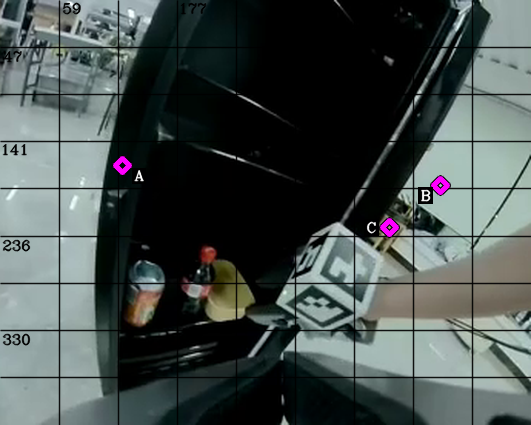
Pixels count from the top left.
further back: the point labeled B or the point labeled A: The point labeled B.
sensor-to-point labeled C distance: 2.5 metres.
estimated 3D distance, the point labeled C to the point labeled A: 2.8 metres.
